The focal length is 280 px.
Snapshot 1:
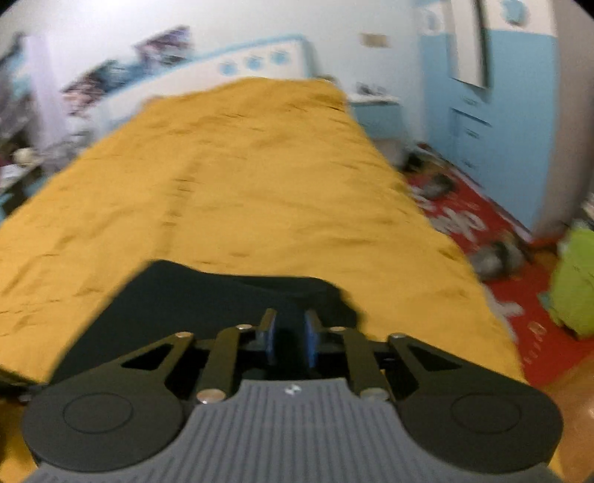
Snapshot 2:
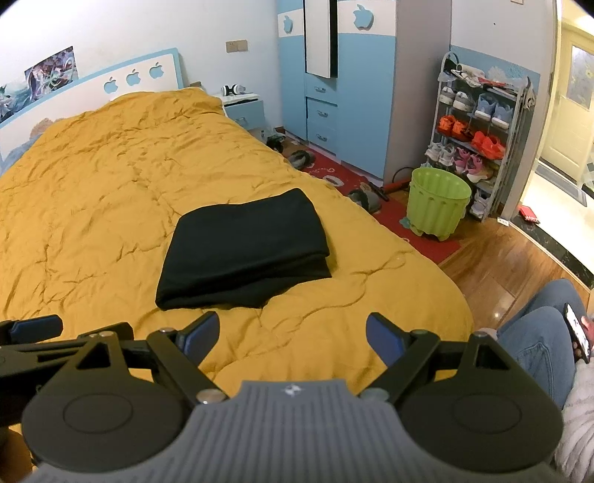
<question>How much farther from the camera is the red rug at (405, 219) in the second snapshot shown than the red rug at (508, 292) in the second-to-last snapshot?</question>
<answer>0.58 meters.</answer>
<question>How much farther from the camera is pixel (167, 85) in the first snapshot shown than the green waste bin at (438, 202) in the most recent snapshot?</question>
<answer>0.36 meters.</answer>
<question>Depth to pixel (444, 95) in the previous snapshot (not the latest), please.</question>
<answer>1.30 meters.</answer>
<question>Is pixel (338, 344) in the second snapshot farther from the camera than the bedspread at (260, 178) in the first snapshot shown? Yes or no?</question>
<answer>No.</answer>
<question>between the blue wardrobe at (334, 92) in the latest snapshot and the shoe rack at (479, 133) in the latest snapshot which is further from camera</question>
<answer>The blue wardrobe.</answer>
